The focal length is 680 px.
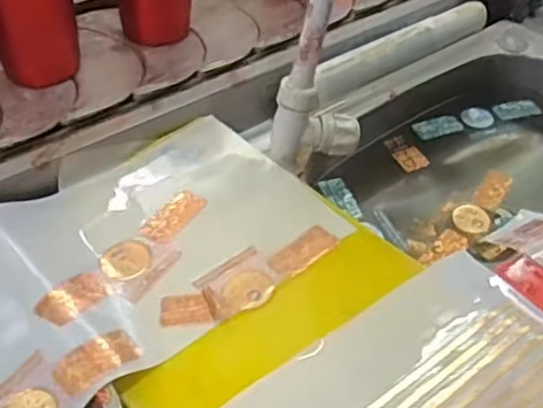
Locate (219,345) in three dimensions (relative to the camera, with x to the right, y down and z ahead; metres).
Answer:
(-0.037, 0.103, 0.503)

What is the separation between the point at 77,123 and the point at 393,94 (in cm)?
34.3

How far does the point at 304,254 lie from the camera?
22.31 inches

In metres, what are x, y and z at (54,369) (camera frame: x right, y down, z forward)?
(-0.147, 0.112, 0.482)

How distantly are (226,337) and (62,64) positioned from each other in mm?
353

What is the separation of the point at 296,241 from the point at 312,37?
0.174 meters

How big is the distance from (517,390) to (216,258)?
25.7 centimetres

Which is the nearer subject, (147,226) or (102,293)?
(102,293)

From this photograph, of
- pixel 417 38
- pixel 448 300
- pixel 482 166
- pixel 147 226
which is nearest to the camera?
pixel 448 300

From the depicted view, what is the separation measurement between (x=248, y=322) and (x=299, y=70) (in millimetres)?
221

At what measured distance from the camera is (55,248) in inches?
22.12

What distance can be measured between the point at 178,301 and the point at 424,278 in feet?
0.631

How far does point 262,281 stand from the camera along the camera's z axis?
54.9 cm

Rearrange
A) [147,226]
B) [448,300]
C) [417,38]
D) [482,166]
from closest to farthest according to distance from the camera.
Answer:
[448,300] → [147,226] → [417,38] → [482,166]

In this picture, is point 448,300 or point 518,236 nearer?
point 448,300

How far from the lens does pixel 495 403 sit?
459 millimetres

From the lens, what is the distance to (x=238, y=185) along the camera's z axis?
2.045 ft

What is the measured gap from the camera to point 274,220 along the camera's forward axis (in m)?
0.597

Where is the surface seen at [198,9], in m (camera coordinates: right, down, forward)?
(-0.089, -0.236, 0.823)

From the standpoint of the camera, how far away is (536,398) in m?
0.463

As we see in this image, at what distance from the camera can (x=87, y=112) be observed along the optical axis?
67.3cm

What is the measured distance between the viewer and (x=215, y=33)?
31.02 inches

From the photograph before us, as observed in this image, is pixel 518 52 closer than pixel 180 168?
No
